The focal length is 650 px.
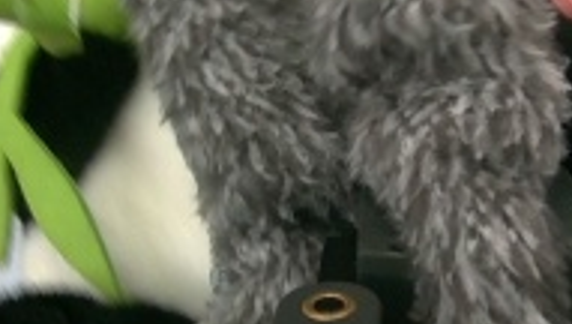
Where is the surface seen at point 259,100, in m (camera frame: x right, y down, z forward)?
(-0.003, -0.009, 0.096)

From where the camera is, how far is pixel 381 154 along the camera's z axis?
85mm

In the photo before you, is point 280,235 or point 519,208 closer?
point 519,208

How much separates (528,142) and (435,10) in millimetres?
20

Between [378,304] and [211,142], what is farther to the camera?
[211,142]

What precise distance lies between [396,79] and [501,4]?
0.055 feet

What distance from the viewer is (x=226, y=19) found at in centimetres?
9.7

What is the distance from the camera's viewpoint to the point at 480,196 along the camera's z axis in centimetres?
7.6

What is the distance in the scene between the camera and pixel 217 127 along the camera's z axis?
9.7 cm

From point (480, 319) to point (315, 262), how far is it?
0.109 feet

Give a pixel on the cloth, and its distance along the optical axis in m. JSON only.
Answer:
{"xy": [372, 31], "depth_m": 0.085}

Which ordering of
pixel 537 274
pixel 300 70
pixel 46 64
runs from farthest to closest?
pixel 46 64, pixel 300 70, pixel 537 274

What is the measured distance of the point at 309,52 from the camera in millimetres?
94

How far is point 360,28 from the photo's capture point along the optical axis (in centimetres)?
8.7

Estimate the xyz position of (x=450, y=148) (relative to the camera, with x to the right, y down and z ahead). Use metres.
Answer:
(0.020, -0.002, 0.079)

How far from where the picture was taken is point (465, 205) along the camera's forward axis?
0.249 ft

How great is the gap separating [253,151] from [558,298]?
4.7cm

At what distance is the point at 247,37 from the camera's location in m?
0.10
